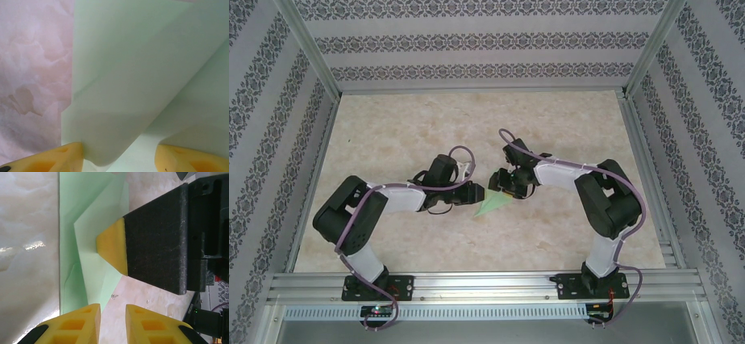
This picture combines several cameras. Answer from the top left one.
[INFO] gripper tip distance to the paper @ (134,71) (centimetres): 4.6
